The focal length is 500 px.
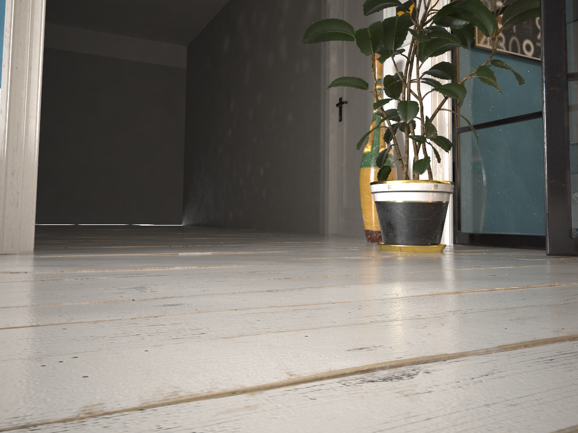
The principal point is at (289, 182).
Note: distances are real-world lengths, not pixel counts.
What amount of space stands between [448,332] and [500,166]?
2172 mm

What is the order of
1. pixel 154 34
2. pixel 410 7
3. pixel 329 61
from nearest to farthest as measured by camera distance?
pixel 410 7 → pixel 329 61 → pixel 154 34

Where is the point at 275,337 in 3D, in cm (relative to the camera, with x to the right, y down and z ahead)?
(-1, 17, 54)

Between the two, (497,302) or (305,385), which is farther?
(497,302)

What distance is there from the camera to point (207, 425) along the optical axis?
0.32m

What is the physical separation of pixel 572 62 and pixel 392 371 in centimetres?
177

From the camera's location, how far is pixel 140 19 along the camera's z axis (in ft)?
23.9

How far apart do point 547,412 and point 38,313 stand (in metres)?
0.61

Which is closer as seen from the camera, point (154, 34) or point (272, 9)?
point (272, 9)

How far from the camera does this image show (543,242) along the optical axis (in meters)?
2.30

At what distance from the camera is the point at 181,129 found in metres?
8.30

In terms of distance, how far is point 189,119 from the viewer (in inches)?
317

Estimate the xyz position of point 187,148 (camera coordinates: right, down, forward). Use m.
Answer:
(-1.65, -0.55, 8.11)

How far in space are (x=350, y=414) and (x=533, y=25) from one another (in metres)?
2.53

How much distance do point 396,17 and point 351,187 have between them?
215 cm

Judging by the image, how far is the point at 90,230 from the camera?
14.3 ft

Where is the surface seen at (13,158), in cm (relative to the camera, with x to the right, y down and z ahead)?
(-101, -9, 183)

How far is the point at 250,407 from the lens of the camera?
14.0 inches

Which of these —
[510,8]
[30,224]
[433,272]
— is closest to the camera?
[433,272]

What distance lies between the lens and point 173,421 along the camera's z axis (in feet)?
1.08

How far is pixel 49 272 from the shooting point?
3.85 feet

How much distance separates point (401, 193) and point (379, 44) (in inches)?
25.6

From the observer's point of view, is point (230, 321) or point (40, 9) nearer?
point (230, 321)
